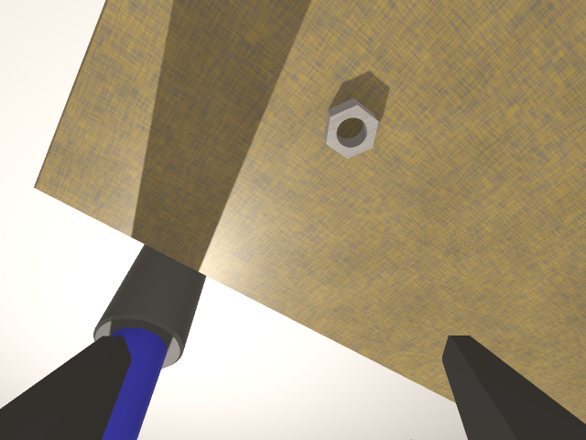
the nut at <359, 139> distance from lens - 23.9 cm.
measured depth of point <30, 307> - 153.6 cm.
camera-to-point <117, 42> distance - 21.4 cm.
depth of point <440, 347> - 38.3 cm.
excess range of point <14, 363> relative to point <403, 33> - 155.7 cm.
